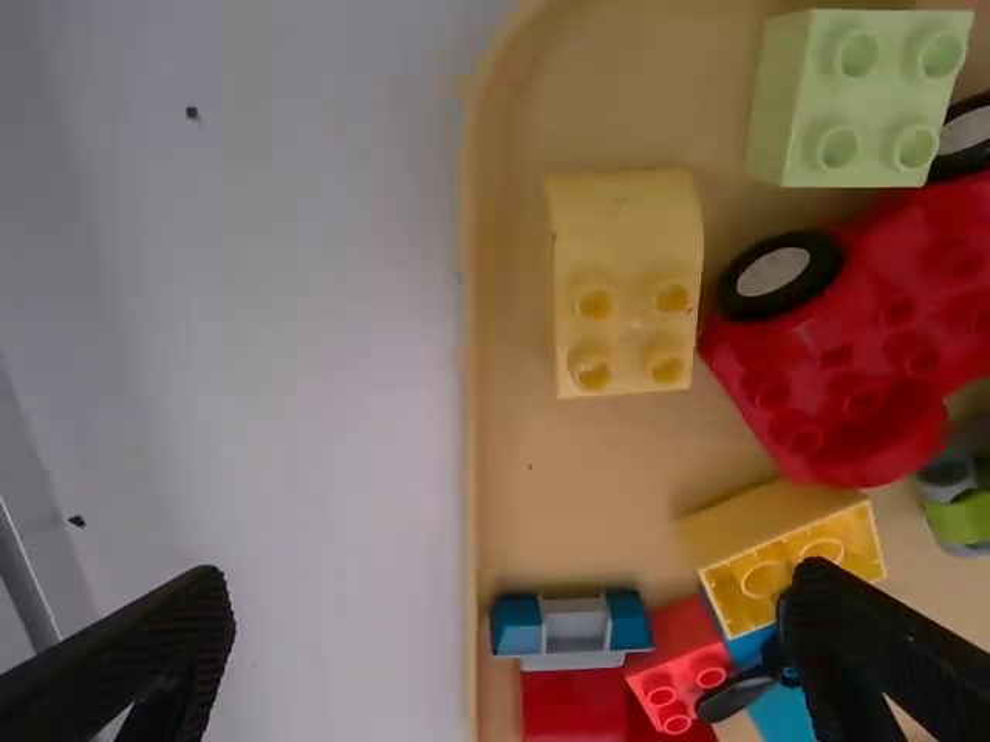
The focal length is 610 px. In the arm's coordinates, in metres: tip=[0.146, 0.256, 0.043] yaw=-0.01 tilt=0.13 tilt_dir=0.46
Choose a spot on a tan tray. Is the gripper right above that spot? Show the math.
Tan tray: at (475, 435)
Going straight down, the gripper lands at: (482, 417)
Error right in the picture: about -0.002 m
Error up in the picture: about -0.008 m
Picture right, in the arm's axes = (cos(yaw), sin(yaw)) = (cos(-0.01), sin(-0.01)) = (1.000, -0.010)
Picture up, in the arm's axes = (-sin(yaw), cos(yaw)) = (0.010, 1.000)
Move = error right * picture right + error up * picture up = -0.002 * (1.000, -0.010) + (-0.008) * (0.010, 1.000) = (-0.002, -0.008) m
Goal = tip + move = (0.146, 0.256) + (-0.002, -0.008) = (0.144, 0.248) m
Length of the move = sqrt((-0.002)^2 + (-0.008)^2) = 0.008 m
Lined up (within 0.02 m)? 0.008 < 0.02, so yes
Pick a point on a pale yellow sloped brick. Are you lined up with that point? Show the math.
Pale yellow sloped brick: at (627, 285)
Going straight down, the gripper lands at: (482, 417)
Error right in the picture: about 0.031 m
Error up in the picture: about 0.036 m
Picture right, in the arm's axes = (cos(yaw), sin(yaw)) = (cos(-0.01), sin(-0.01)) = (1.000, -0.010)
Picture up, in the arm's axes = (-sin(yaw), cos(yaw)) = (0.010, 1.000)
Move = error right * picture right + error up * picture up = 0.031 * (1.000, -0.010) + 0.036 * (0.010, 1.000) = (0.031, 0.036) m
Goal = tip + move = (0.146, 0.256) + (0.031, 0.036) = (0.177, 0.292) m
Length of the move = sqrt(0.031^2 + 0.036^2) = 0.048 m
Lined up (within 0.02 m)? 0.048 >= 0.02, so no
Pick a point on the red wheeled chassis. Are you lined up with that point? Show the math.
Red wheeled chassis: at (928, 263)
Going straight down, the gripper lands at: (482, 417)
Error right in the picture: about 0.097 m
Error up in the picture: about 0.039 m
Picture right, in the arm's axes = (cos(yaw), sin(yaw)) = (cos(-0.01), sin(-0.01)) = (1.000, -0.010)
Picture up, in the arm's axes = (-sin(yaw), cos(yaw)) = (0.010, 1.000)
Move = error right * picture right + error up * picture up = 0.097 * (1.000, -0.010) + 0.039 * (0.010, 1.000) = (0.097, 0.038) m
Goal = tip + move = (0.146, 0.256) + (0.097, 0.038) = (0.243, 0.294) m
Length of the move = sqrt(0.097^2 + 0.038^2) = 0.104 m
Lined up (within 0.02 m)? 0.104 >= 0.02, so no
